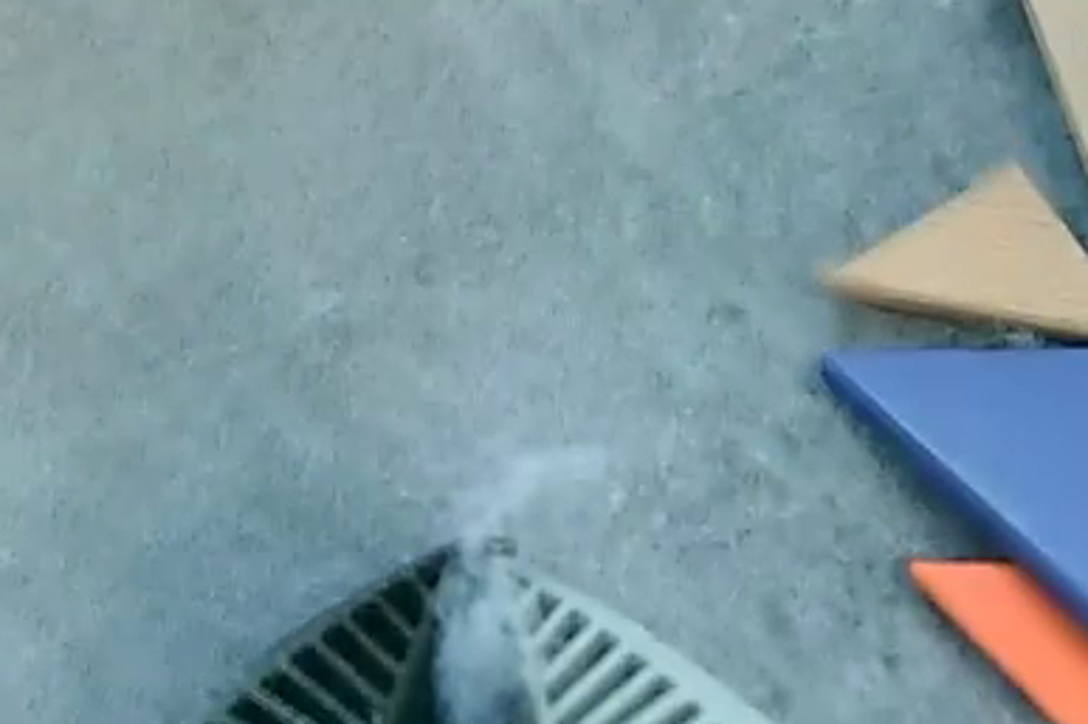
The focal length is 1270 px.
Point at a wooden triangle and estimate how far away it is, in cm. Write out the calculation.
Position in the image: (990, 257)
Opposite edges: (981, 320), (1005, 166)
Apparent size = √((1005 - 981)² + (320 - 166)²) = 156 px
Actual size ≈ 2.4 cm
Distance = focal length × actual size / apparent size = 1270 × 2.4 / 156 = 19.5 cm
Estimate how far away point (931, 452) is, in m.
0.181
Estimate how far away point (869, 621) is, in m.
0.189
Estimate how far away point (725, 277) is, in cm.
21.8
